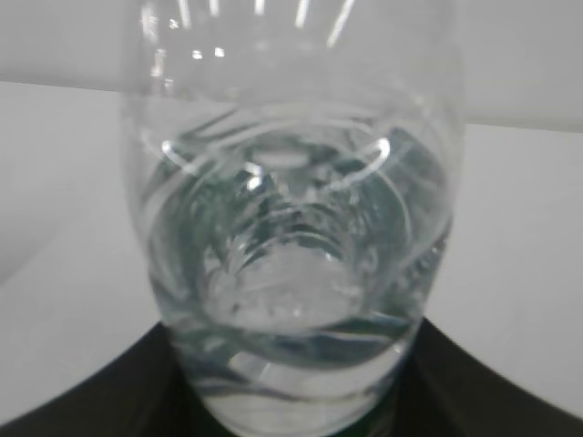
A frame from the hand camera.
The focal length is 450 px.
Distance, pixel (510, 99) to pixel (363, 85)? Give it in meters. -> About 0.153 meters, straight-line.
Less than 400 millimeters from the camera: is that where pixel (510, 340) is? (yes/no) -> Yes.
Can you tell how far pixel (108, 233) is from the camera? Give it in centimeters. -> Looks like 33.8 centimeters.
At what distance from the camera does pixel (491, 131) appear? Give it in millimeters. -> The depth is 432 millimeters.
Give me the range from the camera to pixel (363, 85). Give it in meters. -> It's 0.386 meters away.
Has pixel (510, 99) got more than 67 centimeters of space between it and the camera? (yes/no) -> No.
